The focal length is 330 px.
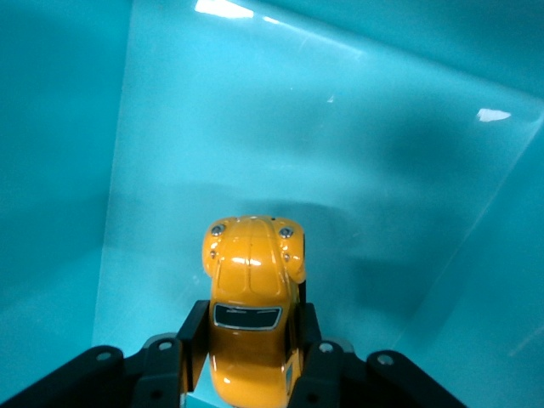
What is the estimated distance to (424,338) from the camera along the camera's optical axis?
0.654 feet

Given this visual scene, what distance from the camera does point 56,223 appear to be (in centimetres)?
18.5

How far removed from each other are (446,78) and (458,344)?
0.138 m

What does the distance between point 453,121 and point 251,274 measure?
0.426 ft

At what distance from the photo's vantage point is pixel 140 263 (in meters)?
0.241

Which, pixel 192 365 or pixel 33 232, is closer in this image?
pixel 192 365

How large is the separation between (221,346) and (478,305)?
13.1 cm

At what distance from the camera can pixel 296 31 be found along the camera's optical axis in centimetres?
17.0

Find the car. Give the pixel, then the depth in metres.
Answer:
(252, 264), 0.137 metres

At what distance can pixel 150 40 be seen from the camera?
184 mm

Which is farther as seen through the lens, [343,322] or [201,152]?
[343,322]

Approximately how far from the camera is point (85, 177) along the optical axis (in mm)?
193

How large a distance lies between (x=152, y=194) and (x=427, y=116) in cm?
17.2

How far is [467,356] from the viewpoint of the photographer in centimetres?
16.4

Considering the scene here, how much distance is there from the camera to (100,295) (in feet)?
0.847

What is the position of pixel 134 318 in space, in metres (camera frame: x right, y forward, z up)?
(-0.112, 0.262, -0.089)

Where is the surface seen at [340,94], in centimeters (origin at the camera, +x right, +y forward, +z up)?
(3.5, 17.6, 6.1)

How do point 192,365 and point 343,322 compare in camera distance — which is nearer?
point 192,365
